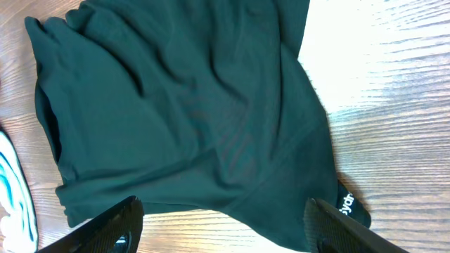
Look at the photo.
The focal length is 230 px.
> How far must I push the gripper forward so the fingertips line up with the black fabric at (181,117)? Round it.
0.23 metres.
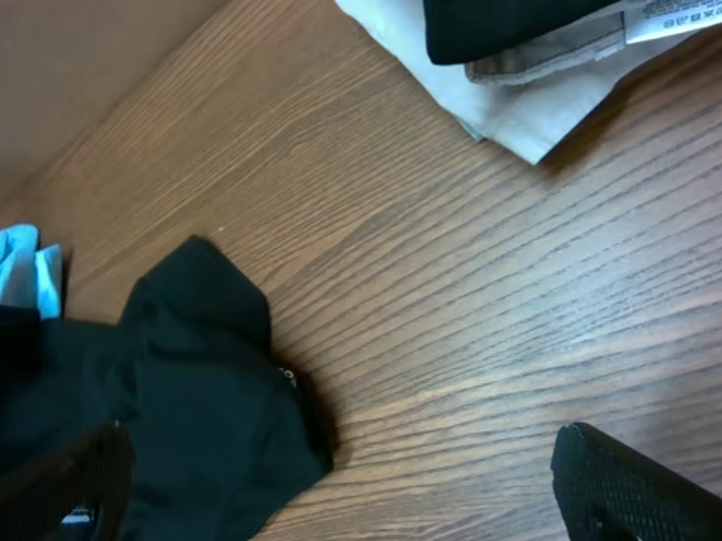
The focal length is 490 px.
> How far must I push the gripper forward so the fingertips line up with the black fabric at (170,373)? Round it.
0.21 metres.
